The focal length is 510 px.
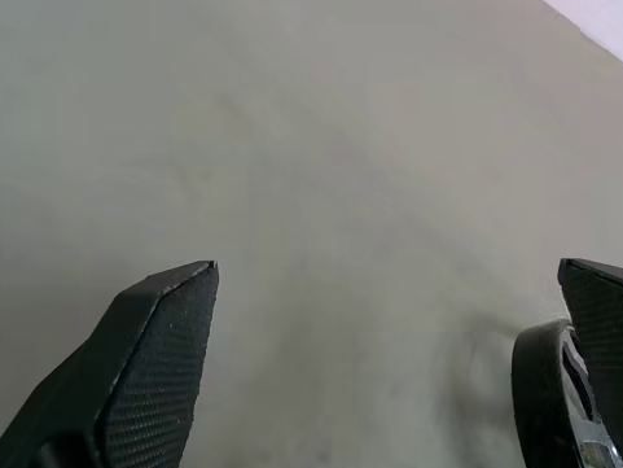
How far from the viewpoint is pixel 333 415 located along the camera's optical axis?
0.494ft

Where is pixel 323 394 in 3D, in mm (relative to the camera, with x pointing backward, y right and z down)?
(-152, 4, 48)

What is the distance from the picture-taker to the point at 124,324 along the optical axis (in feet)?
0.228

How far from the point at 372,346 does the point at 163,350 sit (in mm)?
109

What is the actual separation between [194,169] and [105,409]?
0.127m

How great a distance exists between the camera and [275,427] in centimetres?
13.8

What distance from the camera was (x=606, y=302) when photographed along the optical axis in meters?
0.083

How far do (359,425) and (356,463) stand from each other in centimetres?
1.1

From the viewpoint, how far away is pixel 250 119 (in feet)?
0.681

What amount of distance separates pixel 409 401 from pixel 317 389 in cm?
3.7

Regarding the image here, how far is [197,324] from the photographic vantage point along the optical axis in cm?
9.2

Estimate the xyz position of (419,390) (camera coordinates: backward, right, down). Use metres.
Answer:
(-0.174, 0.037, 0.054)

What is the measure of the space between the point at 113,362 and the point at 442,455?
0.133 meters

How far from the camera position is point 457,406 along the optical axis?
0.180 m

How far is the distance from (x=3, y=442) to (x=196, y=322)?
37mm

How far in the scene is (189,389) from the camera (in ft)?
0.286

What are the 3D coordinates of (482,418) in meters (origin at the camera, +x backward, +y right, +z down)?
(-0.183, 0.062, 0.067)

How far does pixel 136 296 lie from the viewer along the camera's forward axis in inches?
3.00
